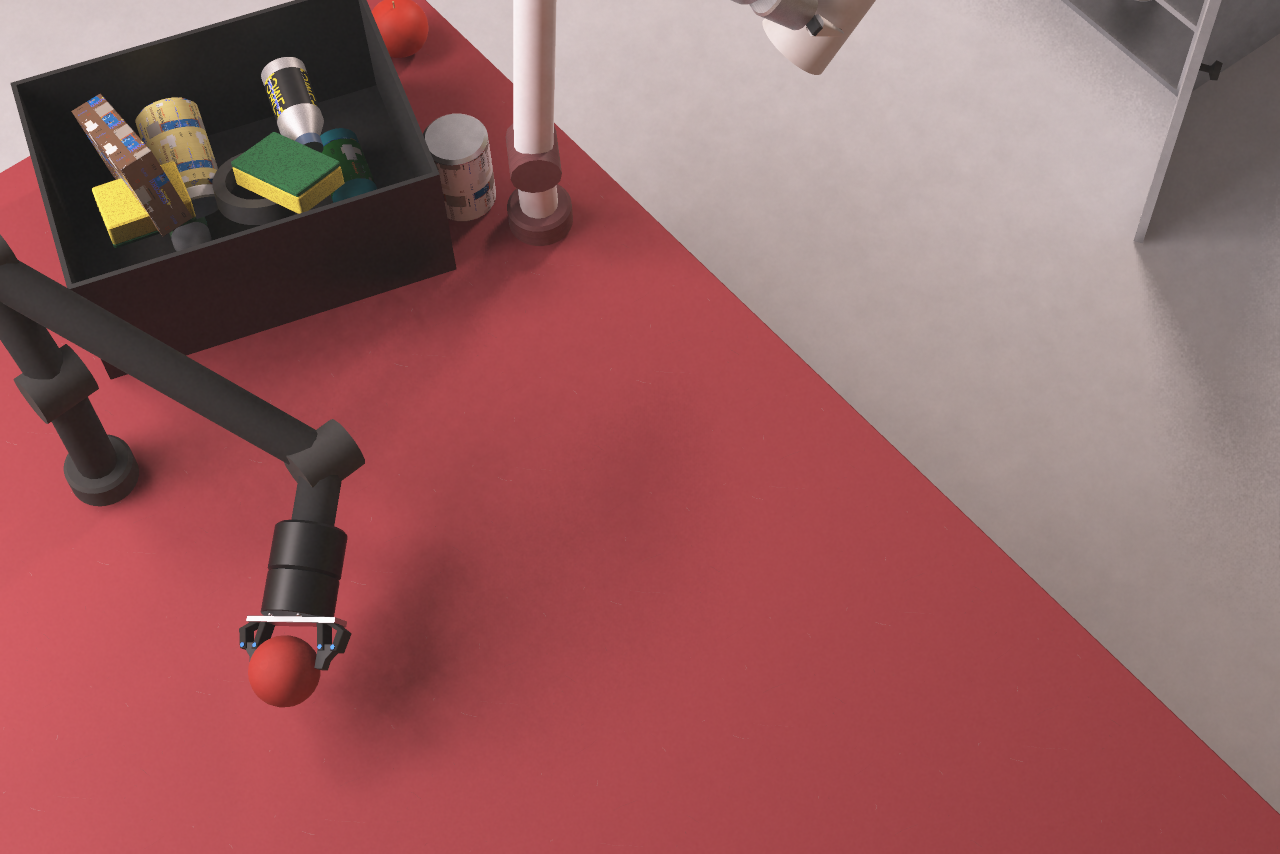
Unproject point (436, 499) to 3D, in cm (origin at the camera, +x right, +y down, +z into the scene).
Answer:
(-21.4, 7.6, 204.0)

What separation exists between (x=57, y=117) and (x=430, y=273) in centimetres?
45.8

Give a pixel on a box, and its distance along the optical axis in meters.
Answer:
(132, 163), 2.009 meters

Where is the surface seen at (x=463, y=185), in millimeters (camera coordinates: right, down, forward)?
(-197, -270, 2170)

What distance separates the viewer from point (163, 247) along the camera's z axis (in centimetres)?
221.8

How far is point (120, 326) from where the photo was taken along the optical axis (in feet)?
6.03

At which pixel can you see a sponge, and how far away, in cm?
(288, 173), 207.1 cm

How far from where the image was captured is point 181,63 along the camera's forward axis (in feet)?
7.20

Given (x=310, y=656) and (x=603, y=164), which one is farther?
(x=603, y=164)

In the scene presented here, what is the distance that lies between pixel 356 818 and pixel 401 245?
632mm

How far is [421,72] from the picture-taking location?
235.0 centimetres

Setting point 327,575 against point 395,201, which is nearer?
point 327,575

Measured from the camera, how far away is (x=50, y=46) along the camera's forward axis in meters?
3.23

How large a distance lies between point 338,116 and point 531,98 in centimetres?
38.9

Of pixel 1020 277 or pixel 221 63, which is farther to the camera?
pixel 1020 277

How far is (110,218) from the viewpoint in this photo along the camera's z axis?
205.4cm

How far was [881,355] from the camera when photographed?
286.6 cm

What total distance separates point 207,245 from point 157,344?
0.19m

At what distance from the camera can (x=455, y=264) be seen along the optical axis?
2187mm
